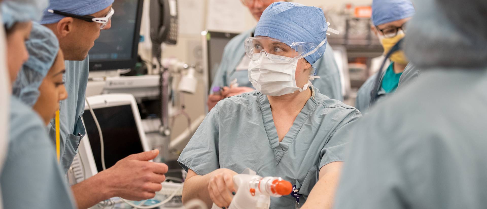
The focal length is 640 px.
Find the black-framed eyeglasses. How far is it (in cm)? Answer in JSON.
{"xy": [88, 18], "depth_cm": 177.6}
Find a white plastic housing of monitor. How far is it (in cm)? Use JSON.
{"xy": [84, 148], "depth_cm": 212.3}
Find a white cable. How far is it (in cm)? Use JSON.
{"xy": [101, 135], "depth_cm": 218.0}
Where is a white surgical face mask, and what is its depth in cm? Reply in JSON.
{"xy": [276, 73], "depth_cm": 189.6}
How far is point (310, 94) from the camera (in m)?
1.960
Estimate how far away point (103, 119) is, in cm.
225.3
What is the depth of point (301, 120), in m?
1.891
